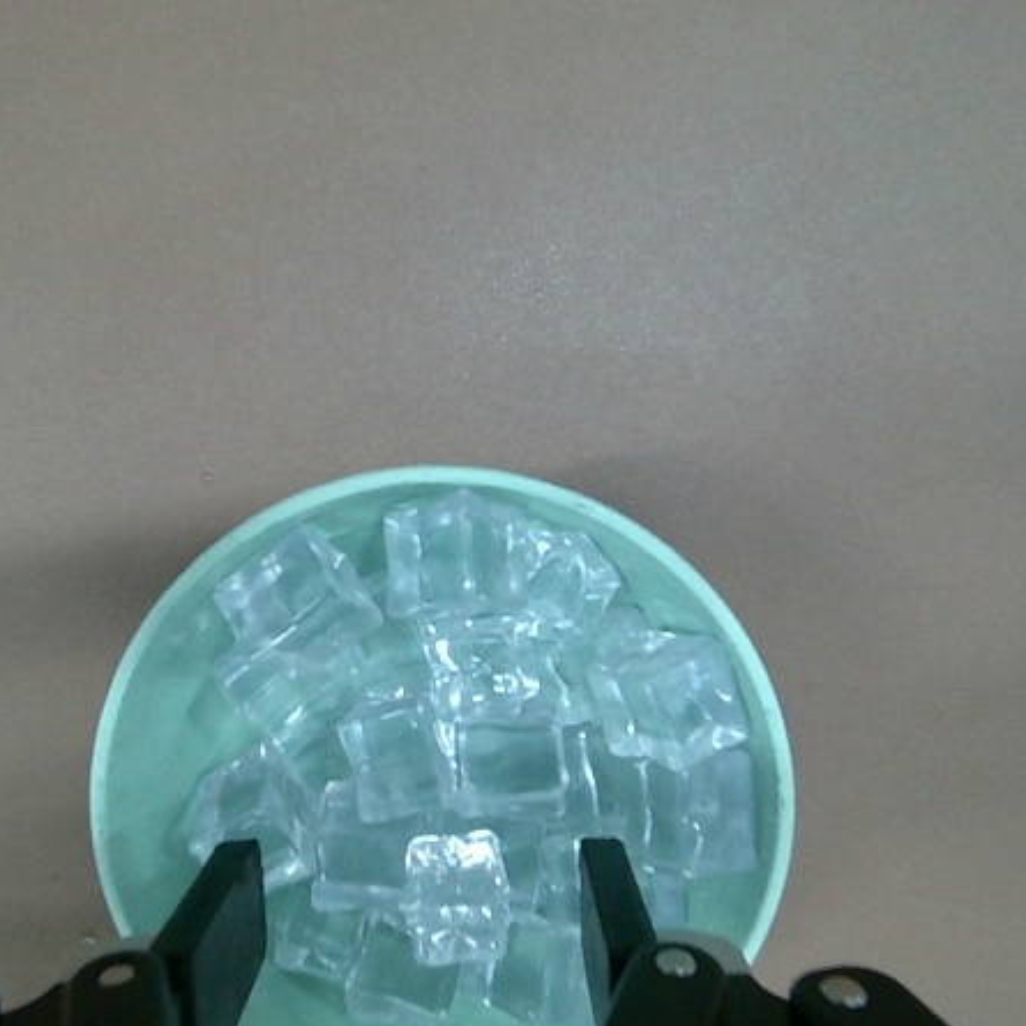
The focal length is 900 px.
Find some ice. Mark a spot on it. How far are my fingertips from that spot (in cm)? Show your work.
Where the fingertips would meet: at (419, 882), depth ≈ 16.4 cm
Ice: at (455, 900), depth ≈ 19.0 cm
Ahead = object depth − fingertip depth = 19.0 − 16.4 = 2.6 cm
Right of the fingertips ≈ 0.6 cm
Down from the fingertips ≈ 1.3 cm
Distance = √(ahead² + right² + down²) = √(2.6² + 0.6² + 1.3²) = 3.0 cm
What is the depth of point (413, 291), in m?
0.208
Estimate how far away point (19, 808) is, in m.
0.226
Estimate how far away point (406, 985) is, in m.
0.192
